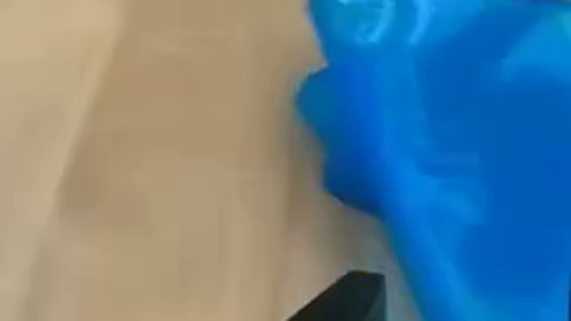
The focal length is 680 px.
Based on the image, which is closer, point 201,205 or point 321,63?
point 201,205

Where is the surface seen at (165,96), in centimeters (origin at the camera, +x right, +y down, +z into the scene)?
(-3.9, -2.2, 24.3)

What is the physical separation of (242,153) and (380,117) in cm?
5.1

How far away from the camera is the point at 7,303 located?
0.625ft

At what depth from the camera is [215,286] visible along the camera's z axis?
209 mm

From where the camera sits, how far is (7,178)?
210 mm

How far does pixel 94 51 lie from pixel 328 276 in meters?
0.110

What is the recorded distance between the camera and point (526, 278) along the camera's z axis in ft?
0.643

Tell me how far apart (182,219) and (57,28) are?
0.266ft

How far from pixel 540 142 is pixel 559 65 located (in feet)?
0.140

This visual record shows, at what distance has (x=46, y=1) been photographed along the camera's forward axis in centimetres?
25.1

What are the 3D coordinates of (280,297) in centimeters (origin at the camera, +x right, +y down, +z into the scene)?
(-0.1, 4.2, 21.3)

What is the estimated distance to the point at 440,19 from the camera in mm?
251

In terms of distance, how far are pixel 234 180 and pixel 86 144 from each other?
0.151 ft

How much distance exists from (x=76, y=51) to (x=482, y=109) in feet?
0.459

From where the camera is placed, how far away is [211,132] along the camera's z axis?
9.46 inches

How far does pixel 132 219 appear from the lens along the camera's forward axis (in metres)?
0.214

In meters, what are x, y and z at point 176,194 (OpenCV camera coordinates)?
(-0.033, 0.011, 0.223)

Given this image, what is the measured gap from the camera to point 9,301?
0.191 metres

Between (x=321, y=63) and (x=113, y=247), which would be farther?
(x=321, y=63)

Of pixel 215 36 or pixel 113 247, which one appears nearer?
pixel 113 247
